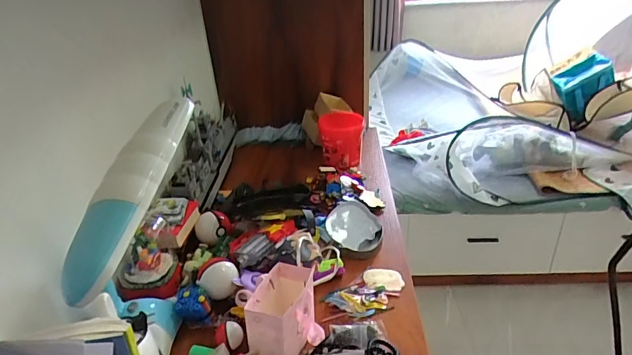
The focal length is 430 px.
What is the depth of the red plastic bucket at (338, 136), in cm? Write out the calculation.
Edge pixels: (341, 111), (341, 170)
Actual size ≈ 17.1 cm
Size in pixels = 170 - 111 = 59 px
Distance = focal length * actual size / size in pixels = 430 * 17.1 / 59 = 124.6 cm
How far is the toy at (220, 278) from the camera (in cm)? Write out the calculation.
Edge pixels: (196, 279), (238, 279)
Actual size ≈ 7.6 cm
Size in pixels = 238 - 196 = 42 px
Distance = focal length * actual size / size in pixels = 430 * 7.6 / 42 = 77.8 cm
